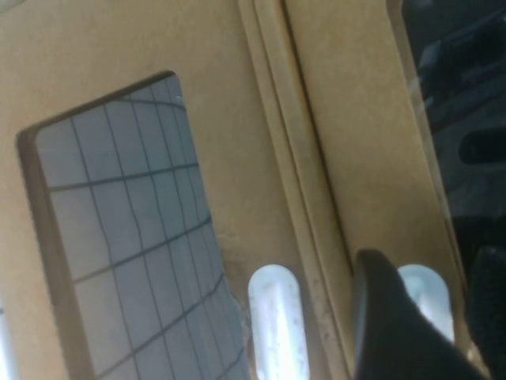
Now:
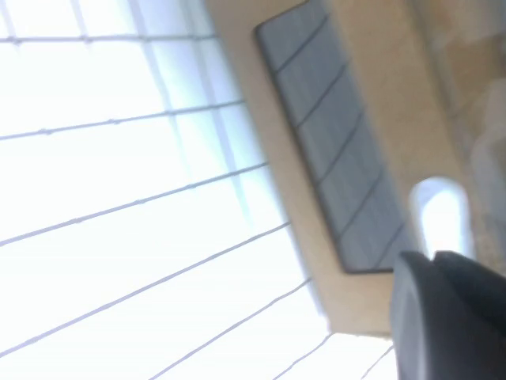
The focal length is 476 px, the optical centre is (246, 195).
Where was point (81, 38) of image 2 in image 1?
out of view
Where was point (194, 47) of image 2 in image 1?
out of view
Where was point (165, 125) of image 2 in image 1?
out of view
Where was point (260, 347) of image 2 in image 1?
out of view
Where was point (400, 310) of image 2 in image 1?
on the gripper
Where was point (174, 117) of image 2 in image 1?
out of view
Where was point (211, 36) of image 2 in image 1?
out of view
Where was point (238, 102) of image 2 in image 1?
out of view
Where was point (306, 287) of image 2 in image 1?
out of view
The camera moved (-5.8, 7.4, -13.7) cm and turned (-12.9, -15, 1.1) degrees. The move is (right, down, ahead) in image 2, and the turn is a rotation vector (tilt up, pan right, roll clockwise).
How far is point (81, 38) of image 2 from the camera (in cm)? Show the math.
Match in image 1: out of view, so can't triangulate
Depth by eye ≈ 27.0 cm
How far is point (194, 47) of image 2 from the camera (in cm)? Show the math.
Match in image 1: out of view, so can't triangulate
Depth by eye ≈ 32.8 cm
